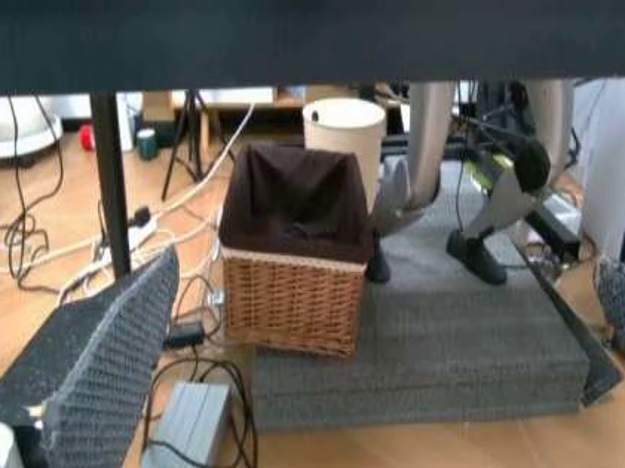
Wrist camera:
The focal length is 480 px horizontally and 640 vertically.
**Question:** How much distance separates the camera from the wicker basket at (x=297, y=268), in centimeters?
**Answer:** 99.6

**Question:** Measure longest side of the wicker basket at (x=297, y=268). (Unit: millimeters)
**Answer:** 290

